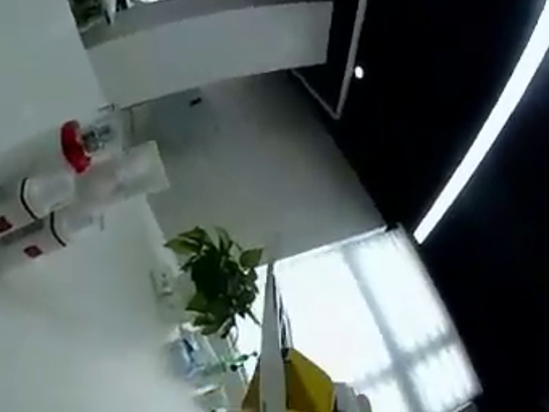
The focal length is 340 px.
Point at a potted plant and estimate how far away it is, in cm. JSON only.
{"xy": [218, 267], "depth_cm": 108.7}
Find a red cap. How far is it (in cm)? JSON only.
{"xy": [71, 146], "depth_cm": 22.6}
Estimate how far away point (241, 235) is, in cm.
279.0
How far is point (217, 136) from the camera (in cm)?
316.2
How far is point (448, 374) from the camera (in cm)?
239.8
